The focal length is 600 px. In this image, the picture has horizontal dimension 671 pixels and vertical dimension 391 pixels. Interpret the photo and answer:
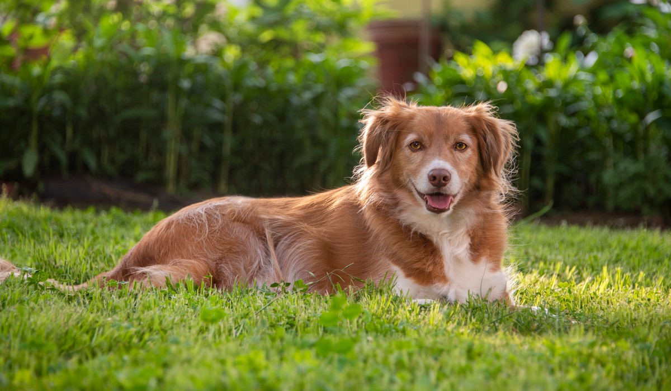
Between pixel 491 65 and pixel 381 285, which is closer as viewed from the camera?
pixel 381 285

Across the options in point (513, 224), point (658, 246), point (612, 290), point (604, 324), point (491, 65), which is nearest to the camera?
point (604, 324)

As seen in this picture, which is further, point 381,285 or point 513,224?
point 513,224

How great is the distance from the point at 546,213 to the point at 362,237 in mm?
4063

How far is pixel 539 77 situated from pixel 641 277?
3750mm

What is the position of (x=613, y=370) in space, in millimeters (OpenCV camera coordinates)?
(958, 603, 2051)

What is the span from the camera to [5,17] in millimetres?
7555

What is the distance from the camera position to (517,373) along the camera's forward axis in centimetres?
198

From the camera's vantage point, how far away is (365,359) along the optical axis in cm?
211

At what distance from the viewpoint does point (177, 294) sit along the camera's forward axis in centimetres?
300

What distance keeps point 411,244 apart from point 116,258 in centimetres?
198

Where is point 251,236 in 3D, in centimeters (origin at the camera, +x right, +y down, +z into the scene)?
(-50, 25, 360)

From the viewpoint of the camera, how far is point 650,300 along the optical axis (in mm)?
3188

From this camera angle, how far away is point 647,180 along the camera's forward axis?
594cm

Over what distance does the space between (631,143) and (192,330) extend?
556 cm

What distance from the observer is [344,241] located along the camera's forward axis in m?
3.46

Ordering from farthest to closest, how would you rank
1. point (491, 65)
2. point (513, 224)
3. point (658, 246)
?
1. point (491, 65)
2. point (513, 224)
3. point (658, 246)

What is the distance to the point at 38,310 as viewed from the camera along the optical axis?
249 centimetres

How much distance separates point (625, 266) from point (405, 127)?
76.1 inches

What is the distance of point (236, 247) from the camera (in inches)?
139

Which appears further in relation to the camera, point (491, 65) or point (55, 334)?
point (491, 65)

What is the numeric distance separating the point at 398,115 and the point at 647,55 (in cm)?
418

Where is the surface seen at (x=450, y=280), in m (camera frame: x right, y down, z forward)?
(0.63, 0.46, 3.24)
